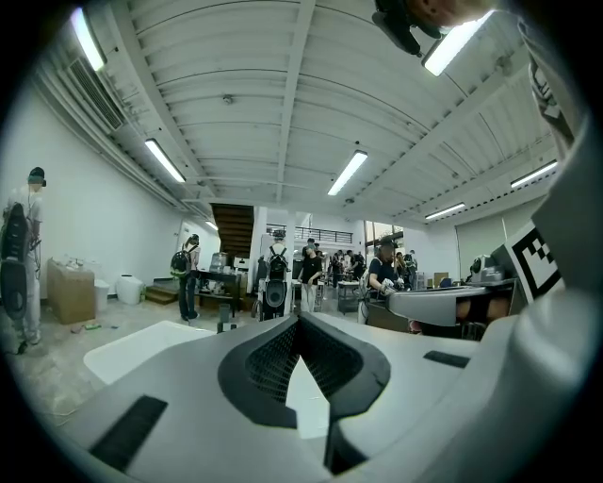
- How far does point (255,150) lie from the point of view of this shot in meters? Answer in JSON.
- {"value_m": 2.06}
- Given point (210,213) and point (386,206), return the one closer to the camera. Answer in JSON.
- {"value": "point (386,206)"}
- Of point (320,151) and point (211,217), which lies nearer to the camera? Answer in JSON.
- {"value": "point (320,151)"}
